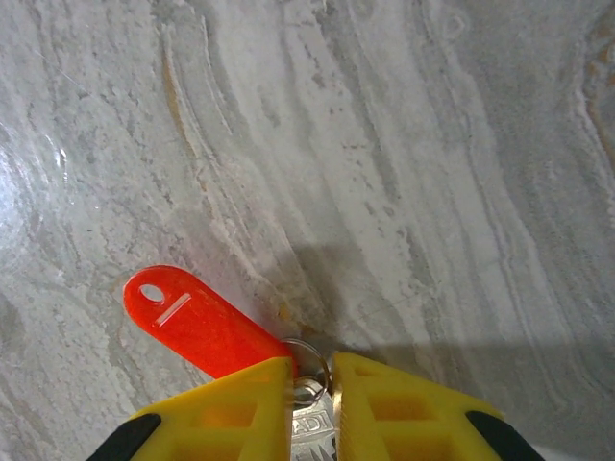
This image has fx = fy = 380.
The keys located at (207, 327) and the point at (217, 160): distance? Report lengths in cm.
About 4cm
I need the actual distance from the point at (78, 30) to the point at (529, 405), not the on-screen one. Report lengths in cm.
About 13cm
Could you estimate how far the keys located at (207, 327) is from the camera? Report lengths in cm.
About 9cm
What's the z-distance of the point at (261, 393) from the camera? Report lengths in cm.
About 7cm
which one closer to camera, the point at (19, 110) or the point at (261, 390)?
The point at (261, 390)
